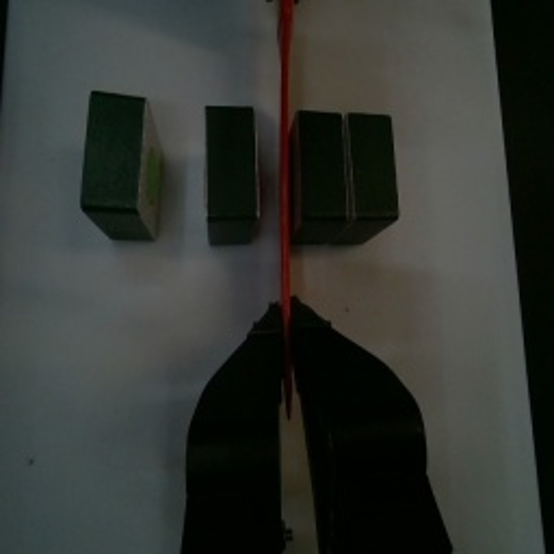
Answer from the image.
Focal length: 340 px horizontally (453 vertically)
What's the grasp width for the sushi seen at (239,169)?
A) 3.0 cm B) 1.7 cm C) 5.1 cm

B

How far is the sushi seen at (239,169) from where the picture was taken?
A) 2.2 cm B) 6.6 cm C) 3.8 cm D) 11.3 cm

D

